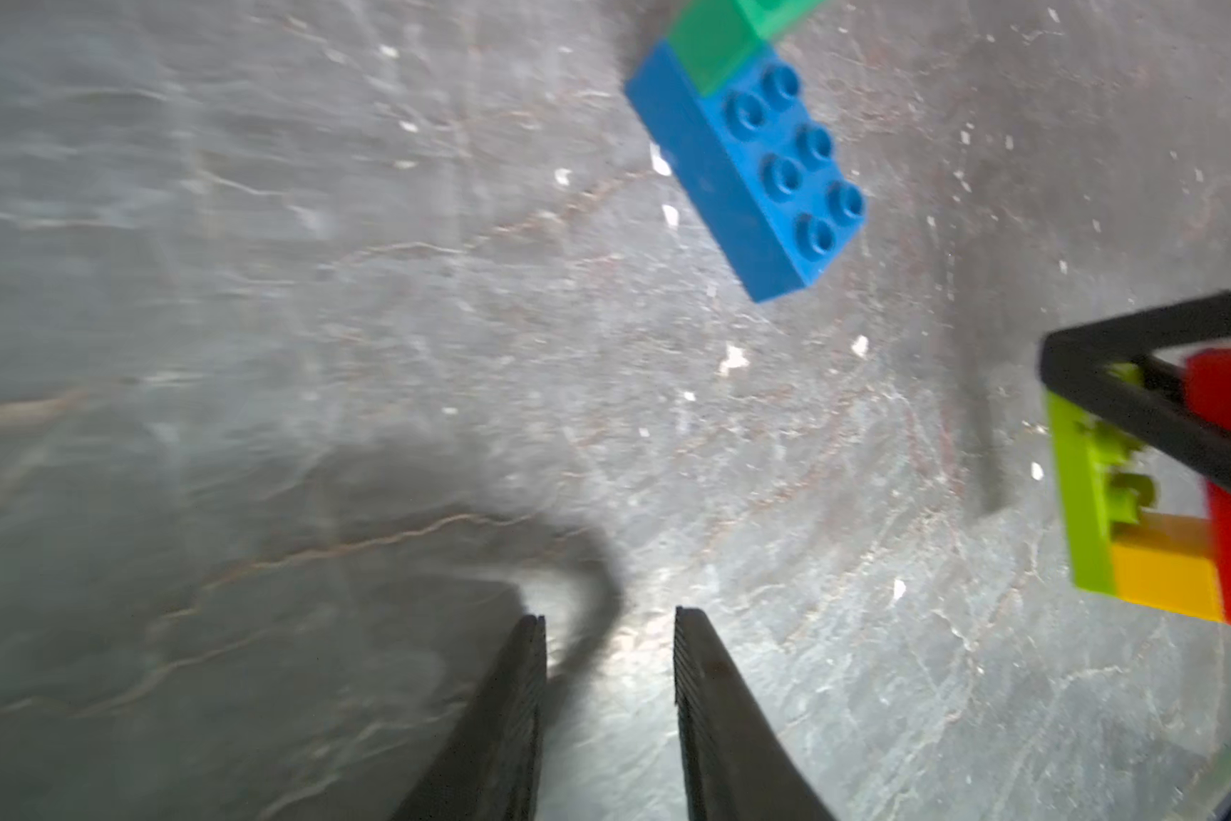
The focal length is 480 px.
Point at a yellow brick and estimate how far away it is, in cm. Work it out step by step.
Location: (1162, 548)
Endpoints: (1164, 609), (1175, 515)
Size in the image = sqrt((1175 - 1164)**2 + (609 - 515)**2) = 95 px
Actual size ~ 2.5 cm
Distance = focal length * actual size / size in the image = 480 * 2.5 / 95 = 12.6 cm
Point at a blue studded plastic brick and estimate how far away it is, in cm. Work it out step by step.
Location: (743, 145)
Endpoints: (687, 192), (809, 117)
Size in the image = sqrt((809 - 687)**2 + (192 - 117)**2) = 143 px
Actual size ~ 3.6 cm
Distance = focal length * actual size / size in the image = 480 * 3.6 / 143 = 12.1 cm
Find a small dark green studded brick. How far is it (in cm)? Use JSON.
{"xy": [753, 2], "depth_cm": 9.0}
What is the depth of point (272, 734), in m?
0.08
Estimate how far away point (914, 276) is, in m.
0.17
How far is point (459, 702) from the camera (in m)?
0.09
